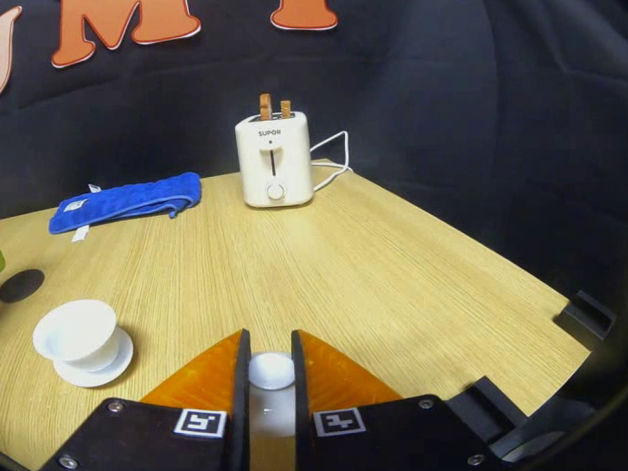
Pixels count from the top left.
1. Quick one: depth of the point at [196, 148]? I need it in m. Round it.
approximately 0.68 m
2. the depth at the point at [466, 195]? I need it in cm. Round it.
approximately 75 cm
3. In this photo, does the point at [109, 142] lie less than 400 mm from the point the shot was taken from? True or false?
false
